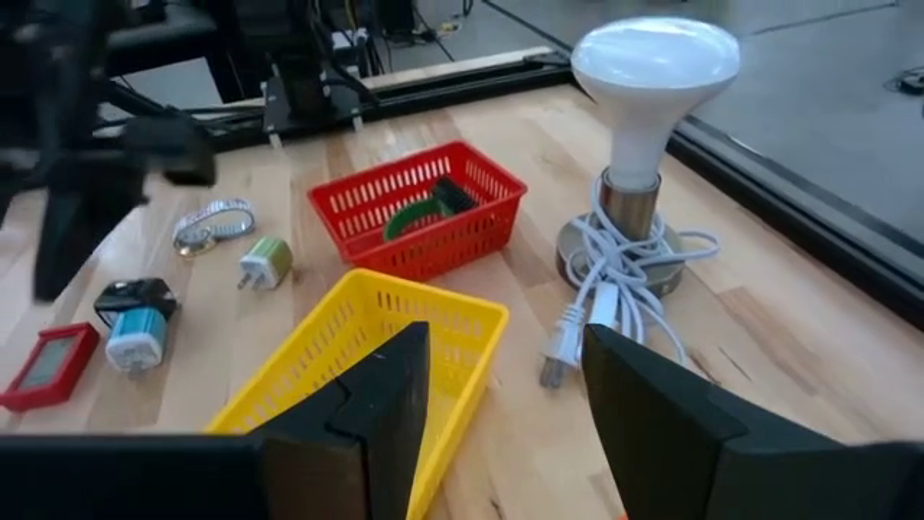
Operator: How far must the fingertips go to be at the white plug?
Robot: 31.4 centimeters
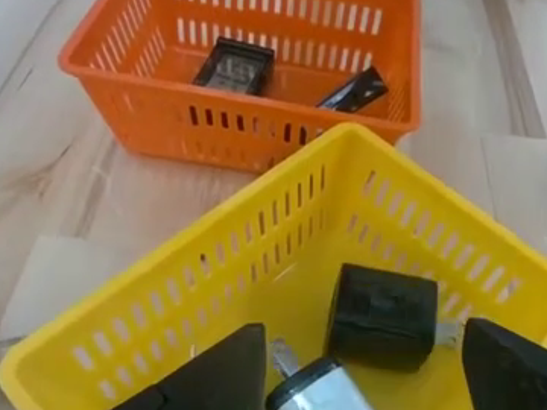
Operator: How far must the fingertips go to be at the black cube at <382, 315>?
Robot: 7.2 centimeters
